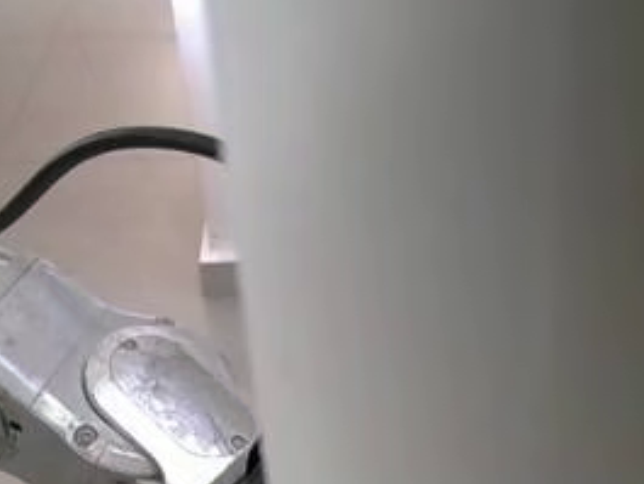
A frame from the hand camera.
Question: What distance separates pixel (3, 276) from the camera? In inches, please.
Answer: approximately 11.9 in

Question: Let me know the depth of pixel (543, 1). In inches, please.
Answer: approximately 1.6 in

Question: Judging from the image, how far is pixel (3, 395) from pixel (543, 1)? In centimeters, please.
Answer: approximately 25.9 cm

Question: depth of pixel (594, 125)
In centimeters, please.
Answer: approximately 4.2 cm

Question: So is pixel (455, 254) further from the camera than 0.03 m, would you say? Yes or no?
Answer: yes

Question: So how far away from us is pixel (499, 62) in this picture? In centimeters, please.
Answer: approximately 4.3 cm

